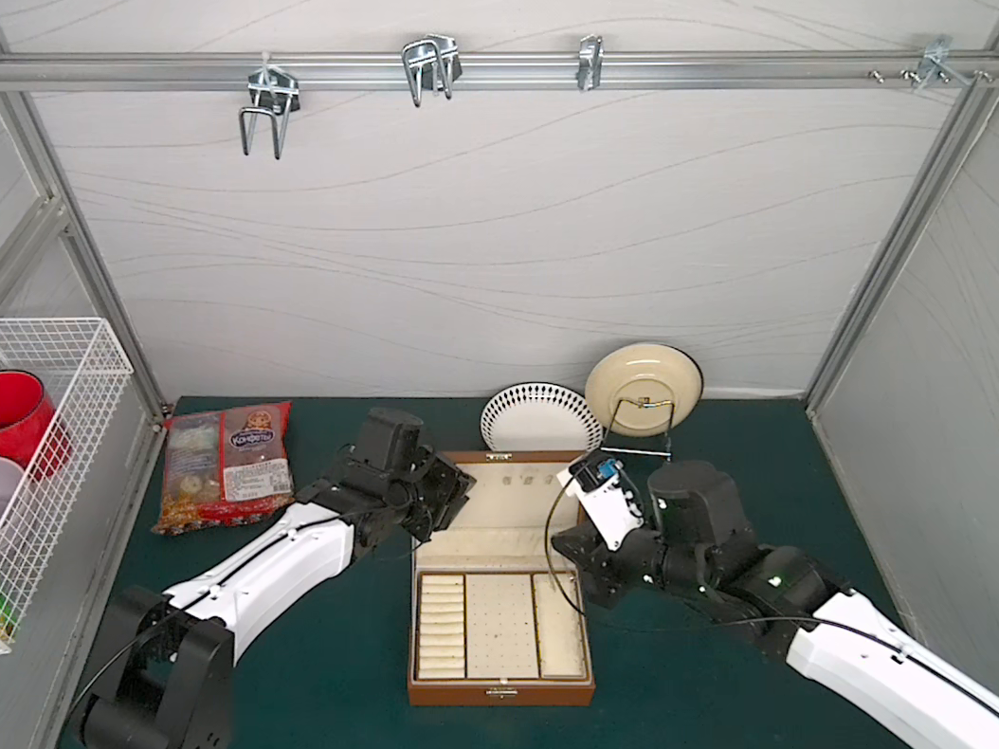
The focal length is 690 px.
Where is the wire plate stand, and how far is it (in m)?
(604, 446), 1.133 m
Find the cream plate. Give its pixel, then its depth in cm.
(638, 391), 105.5 cm
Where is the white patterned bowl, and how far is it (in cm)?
(520, 417), 120.3 cm
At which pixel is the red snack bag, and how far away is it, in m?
(231, 465), 1.091 m
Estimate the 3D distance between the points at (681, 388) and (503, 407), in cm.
30.1
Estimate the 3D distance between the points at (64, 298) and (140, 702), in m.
0.73
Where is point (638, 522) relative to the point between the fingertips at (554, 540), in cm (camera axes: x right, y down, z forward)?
7.4, -2.6, -7.0
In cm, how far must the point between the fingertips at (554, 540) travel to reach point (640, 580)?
13.0
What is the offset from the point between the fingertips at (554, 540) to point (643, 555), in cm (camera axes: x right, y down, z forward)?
6.7, 0.0, -11.6
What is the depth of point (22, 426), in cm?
65.8
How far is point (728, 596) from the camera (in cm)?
55.8
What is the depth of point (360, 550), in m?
0.67
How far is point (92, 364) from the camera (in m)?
0.74
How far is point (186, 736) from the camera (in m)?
0.46
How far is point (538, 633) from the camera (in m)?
0.89
